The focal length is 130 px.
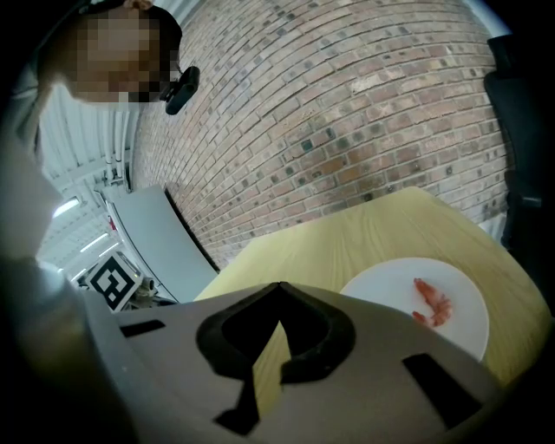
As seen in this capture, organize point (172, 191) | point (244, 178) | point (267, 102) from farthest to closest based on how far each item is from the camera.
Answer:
point (172, 191)
point (244, 178)
point (267, 102)

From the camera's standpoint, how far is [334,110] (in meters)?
0.385

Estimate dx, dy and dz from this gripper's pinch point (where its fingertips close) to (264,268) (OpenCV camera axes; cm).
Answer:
(-2.7, 7.1, 19.6)

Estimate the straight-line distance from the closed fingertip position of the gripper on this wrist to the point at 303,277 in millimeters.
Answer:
129

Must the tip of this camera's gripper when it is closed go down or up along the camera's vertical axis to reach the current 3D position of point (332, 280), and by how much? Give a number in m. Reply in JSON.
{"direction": "down", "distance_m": 0.041}

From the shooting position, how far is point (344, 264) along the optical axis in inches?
7.45

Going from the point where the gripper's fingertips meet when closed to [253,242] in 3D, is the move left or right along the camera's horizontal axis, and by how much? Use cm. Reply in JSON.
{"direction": "left", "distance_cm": 9.8}

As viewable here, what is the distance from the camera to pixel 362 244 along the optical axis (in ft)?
0.671

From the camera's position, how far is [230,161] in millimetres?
669

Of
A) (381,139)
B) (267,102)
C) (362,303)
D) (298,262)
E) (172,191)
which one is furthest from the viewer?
(172,191)

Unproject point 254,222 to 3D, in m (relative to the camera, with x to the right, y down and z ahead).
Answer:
(-0.152, 0.032, 0.803)

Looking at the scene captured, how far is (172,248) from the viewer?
1.003 meters

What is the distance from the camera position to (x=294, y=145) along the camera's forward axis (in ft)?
1.664

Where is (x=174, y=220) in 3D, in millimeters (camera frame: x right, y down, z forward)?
(-1029, 35, 1093)

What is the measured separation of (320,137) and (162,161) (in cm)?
141.2

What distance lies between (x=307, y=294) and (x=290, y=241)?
284mm

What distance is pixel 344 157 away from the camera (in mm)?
452

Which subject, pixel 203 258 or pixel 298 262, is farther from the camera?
pixel 203 258

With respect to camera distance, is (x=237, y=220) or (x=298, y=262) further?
(x=237, y=220)

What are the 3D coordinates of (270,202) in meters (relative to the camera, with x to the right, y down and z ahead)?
(-0.047, -0.078, 0.689)

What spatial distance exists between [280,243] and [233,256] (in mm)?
857

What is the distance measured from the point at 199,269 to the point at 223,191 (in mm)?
910

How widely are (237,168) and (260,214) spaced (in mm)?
290

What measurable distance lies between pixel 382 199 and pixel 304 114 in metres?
0.421

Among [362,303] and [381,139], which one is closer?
[362,303]

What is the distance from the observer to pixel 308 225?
0.405 meters

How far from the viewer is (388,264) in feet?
0.428
